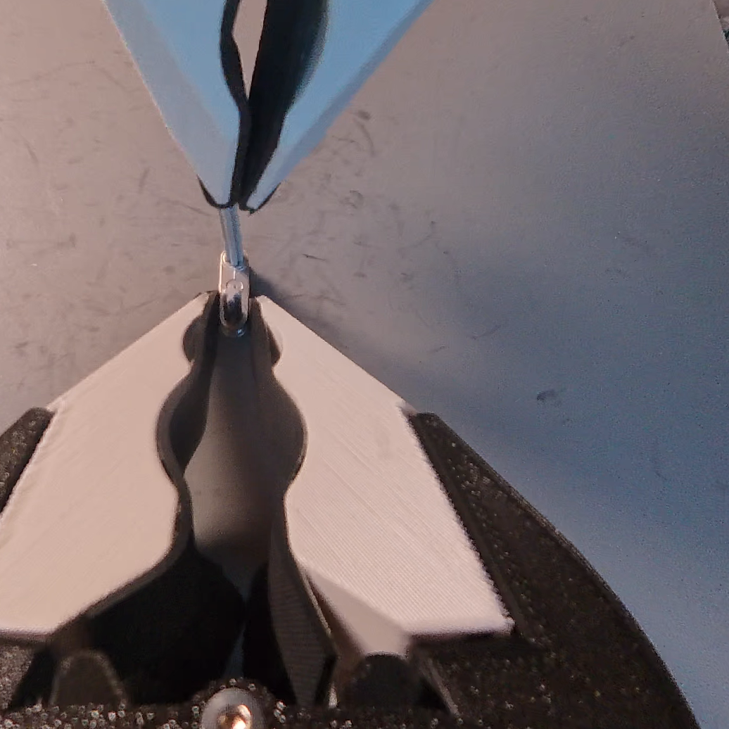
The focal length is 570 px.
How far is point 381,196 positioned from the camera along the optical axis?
17.4 centimetres

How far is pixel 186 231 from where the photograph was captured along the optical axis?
15.2 centimetres

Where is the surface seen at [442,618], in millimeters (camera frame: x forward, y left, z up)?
(69, -8, -29)

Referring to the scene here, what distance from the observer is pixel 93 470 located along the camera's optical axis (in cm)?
7.8

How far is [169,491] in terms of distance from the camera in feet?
0.252

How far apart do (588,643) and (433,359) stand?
10.0cm

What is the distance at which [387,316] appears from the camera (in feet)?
0.538

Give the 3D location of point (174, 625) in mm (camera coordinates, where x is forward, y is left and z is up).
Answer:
(69, 25, -34)

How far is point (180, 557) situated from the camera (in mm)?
69

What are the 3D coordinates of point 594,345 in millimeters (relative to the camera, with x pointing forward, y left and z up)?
(181, -62, 6)

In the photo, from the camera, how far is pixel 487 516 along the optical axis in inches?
3.29

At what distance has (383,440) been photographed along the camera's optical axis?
9.4 cm

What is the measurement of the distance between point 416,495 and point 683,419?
0.125m

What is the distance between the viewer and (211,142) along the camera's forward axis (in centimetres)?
9.6
